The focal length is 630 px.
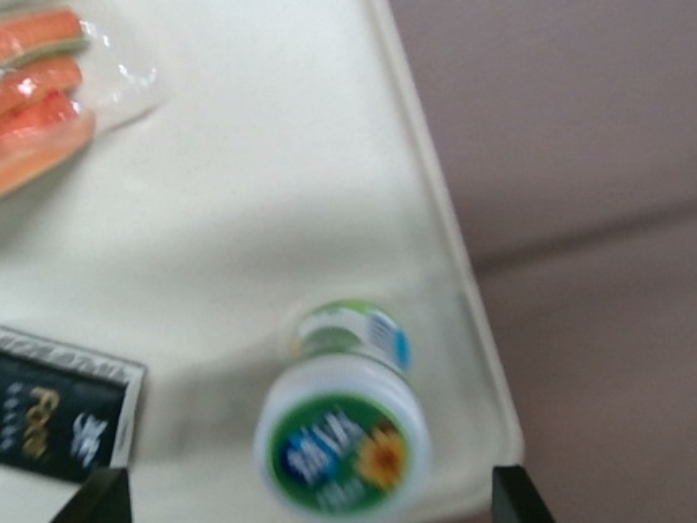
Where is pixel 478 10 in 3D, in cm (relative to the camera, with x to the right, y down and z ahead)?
(5.0, -9.8, 24.1)

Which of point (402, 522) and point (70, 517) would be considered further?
point (402, 522)

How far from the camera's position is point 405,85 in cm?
24.7

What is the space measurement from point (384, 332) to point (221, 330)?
7.4 centimetres

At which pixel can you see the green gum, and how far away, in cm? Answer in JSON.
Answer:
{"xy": [342, 436], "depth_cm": 19.4}

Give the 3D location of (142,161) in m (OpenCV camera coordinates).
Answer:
(-0.086, -0.042, 0.261)

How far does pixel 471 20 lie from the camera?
242 millimetres

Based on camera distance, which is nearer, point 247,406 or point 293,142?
point 293,142

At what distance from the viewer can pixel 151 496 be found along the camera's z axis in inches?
11.86

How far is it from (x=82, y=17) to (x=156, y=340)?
137 mm

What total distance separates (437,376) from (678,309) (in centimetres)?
10.8

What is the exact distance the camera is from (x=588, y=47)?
9.55 inches

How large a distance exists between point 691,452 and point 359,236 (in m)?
0.183

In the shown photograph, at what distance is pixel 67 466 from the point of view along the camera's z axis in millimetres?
268

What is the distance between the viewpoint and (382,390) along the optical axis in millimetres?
191

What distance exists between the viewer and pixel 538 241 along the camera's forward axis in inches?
10.35

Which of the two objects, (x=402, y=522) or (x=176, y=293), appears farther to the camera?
(x=402, y=522)

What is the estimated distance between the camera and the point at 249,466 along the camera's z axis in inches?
11.59
